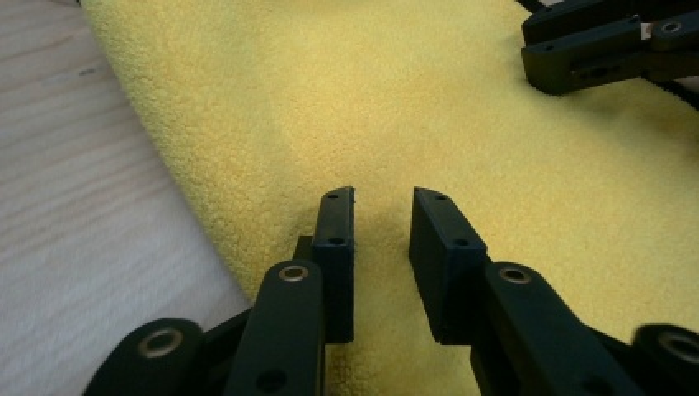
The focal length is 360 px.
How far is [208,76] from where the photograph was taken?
0.108 m

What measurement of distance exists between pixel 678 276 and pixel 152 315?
154mm

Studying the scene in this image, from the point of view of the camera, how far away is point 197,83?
10.5 centimetres

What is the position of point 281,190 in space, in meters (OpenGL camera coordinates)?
(-0.019, 0.002, -0.100)

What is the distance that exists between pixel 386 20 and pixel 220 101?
9.5 centimetres

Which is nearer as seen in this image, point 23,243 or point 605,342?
point 605,342

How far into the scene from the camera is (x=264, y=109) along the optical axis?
0.115 meters

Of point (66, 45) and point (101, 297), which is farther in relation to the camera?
point (66, 45)

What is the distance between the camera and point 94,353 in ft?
0.305

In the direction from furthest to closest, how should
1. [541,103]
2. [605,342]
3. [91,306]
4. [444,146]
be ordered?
[541,103] → [444,146] → [91,306] → [605,342]

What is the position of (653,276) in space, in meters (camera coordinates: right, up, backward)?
(0.090, -0.023, -0.105)

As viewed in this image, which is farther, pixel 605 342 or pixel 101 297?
pixel 101 297

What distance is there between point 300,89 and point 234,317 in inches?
3.35

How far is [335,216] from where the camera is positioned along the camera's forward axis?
0.082 metres

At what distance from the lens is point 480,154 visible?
12.6 cm

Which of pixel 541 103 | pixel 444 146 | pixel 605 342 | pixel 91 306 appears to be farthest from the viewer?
pixel 541 103

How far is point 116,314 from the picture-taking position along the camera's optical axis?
9.7 centimetres

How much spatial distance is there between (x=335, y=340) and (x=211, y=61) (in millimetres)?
91

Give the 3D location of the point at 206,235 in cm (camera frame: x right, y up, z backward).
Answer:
(-4.3, -1.1, -10.8)

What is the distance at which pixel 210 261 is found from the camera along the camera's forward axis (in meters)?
0.104

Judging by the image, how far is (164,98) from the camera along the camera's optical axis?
0.332 feet

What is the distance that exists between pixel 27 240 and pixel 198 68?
0.070 m

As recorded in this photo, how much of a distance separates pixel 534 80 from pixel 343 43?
0.267 ft
